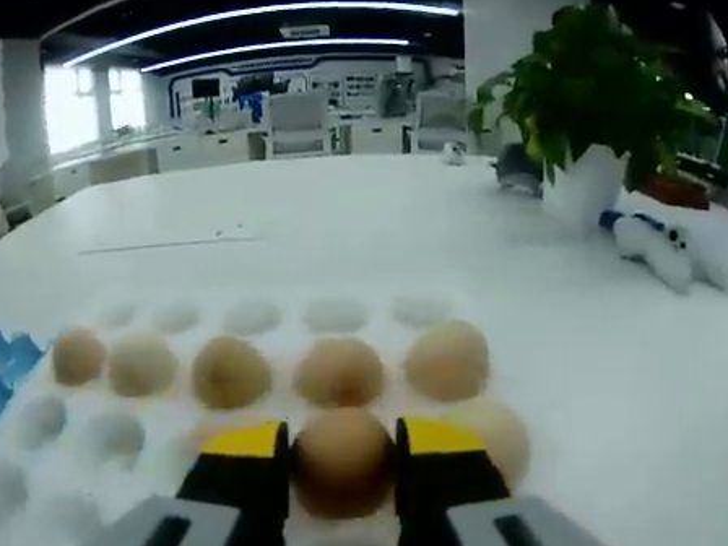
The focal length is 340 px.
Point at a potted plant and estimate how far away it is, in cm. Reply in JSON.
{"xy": [600, 108], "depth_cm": 30.2}
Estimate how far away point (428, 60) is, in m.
5.311
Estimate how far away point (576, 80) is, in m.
0.309
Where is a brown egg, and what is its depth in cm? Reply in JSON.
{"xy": [340, 372], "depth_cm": 14.2}
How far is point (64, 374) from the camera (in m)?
0.139
